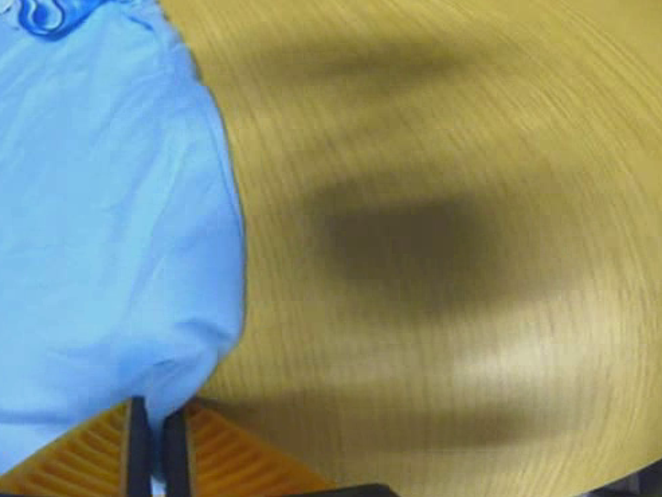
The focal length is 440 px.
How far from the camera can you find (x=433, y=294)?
156 millimetres

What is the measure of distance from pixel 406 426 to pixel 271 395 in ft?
0.178

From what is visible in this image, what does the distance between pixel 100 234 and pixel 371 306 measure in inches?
5.15

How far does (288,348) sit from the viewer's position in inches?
6.33

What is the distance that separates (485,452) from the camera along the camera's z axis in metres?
0.139

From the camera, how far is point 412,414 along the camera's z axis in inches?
5.81

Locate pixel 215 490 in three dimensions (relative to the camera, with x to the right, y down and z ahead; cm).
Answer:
(-2.1, 6.5, 8.4)

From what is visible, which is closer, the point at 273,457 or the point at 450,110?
the point at 273,457

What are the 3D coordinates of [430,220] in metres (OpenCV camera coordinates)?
(0.039, -0.011, 0.163)

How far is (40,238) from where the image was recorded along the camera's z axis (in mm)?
188

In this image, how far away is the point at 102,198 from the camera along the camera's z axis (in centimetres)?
18.7

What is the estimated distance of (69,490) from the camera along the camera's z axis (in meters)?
0.070

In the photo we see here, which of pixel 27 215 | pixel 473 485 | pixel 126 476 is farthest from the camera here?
pixel 27 215

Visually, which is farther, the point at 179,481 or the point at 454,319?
the point at 454,319

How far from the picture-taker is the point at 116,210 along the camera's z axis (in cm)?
18.4

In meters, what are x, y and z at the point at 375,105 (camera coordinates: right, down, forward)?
(0.023, -0.067, 0.176)

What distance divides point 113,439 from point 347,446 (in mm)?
86

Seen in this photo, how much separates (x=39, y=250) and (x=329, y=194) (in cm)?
15.3

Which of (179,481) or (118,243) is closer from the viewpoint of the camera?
(179,481)

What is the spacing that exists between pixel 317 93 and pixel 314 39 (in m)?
0.037

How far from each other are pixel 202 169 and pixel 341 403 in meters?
0.125

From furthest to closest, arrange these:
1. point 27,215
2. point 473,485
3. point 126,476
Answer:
point 27,215, point 473,485, point 126,476

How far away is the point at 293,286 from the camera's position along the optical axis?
0.544ft
